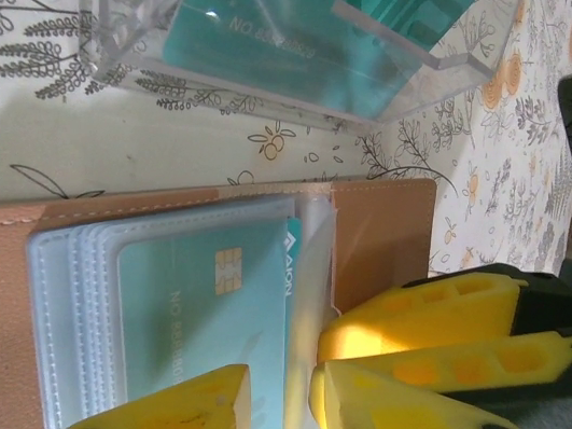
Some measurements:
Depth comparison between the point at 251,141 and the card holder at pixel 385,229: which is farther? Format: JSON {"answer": "card holder at pixel 385,229"}
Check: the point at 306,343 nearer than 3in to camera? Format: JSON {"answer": false}
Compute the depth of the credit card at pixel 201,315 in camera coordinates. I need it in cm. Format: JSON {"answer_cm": 9.8}
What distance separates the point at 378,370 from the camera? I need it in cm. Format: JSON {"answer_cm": 10.3}
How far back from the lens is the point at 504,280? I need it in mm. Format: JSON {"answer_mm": 131}
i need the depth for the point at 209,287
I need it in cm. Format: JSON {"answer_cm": 9.8}
